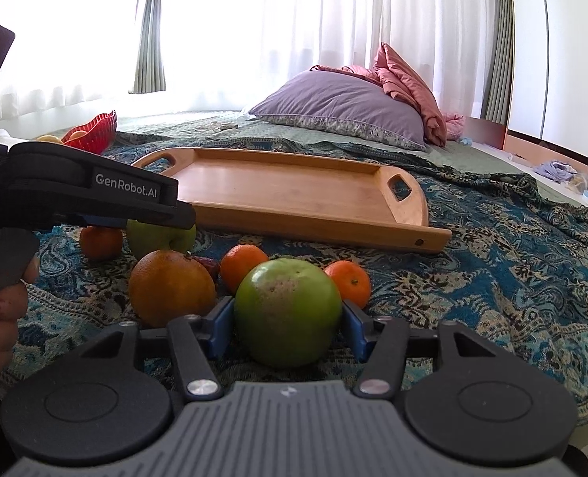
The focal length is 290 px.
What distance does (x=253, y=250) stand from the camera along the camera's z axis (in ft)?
0.642

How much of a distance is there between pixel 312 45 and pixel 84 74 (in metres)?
1.297

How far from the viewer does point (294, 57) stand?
4.944 feet

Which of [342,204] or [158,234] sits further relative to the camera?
[342,204]

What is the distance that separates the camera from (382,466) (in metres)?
0.035

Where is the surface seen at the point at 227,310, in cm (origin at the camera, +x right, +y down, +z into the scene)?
(-2.7, 2.9, 11.5)

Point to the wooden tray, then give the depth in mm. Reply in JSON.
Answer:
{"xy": [294, 193], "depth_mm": 356}

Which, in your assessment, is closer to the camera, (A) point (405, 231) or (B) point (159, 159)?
(A) point (405, 231)

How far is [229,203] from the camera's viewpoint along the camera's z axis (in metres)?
0.318

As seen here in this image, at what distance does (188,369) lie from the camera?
0.064 metres

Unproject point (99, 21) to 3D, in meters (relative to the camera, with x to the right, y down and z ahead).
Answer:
(-1.091, -1.212, 1.031)

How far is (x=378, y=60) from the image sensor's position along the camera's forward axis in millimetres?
1098

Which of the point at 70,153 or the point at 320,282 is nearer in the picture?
the point at 70,153

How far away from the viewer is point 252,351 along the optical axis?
12.2 cm

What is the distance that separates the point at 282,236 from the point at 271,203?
6.8 centimetres

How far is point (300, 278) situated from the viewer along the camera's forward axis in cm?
11.8

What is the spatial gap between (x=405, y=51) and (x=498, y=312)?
5.871 ft

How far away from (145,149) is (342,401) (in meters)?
0.690
